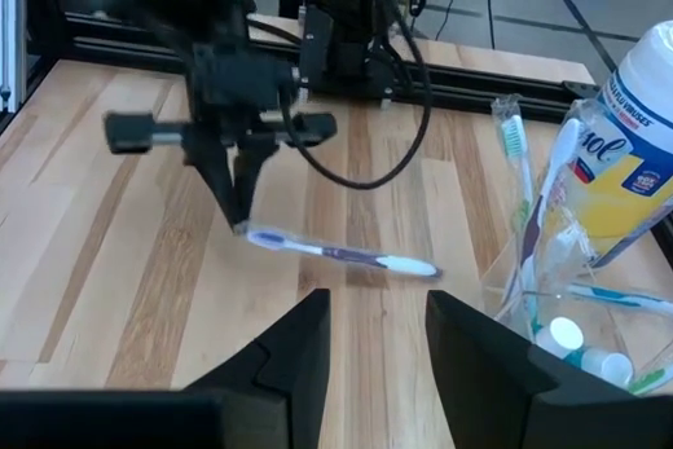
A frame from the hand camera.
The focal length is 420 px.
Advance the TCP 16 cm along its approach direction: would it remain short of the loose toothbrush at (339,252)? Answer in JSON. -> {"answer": true}
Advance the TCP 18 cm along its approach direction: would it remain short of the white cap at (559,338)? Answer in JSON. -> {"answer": false}
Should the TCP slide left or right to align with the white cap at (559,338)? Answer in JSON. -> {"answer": "right"}
